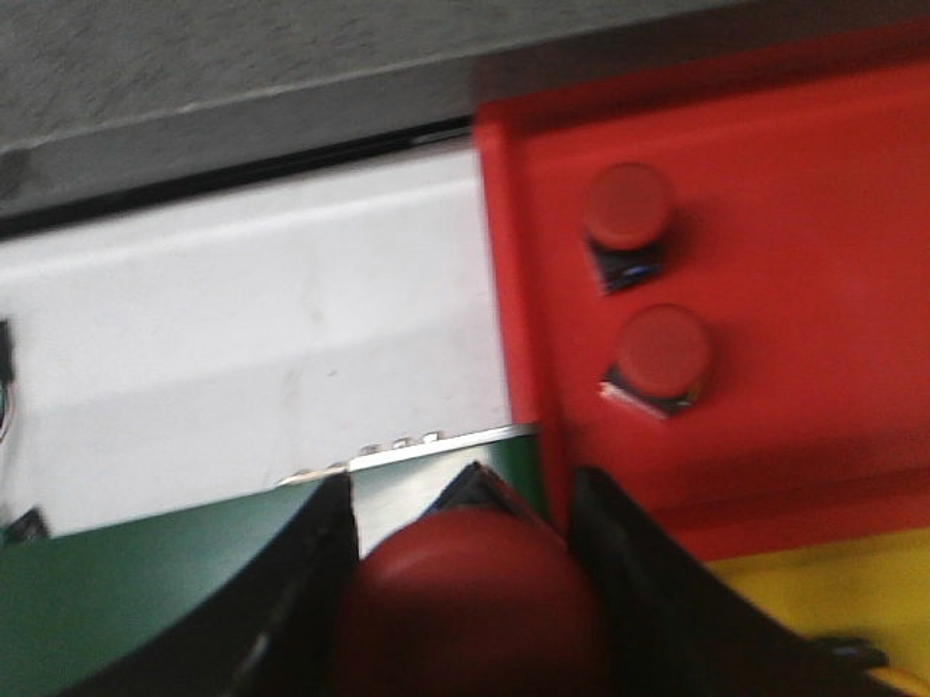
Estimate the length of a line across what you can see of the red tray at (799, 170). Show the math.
Physical size ≈ 22.4 cm
Opposite edges: (698, 65), (763, 550)
Apparent size = sqrt((763 - 698)^2 + (550 - 65)^2) = 489 px
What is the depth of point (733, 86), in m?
0.373
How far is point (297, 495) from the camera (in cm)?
30.0
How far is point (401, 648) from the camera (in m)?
0.089
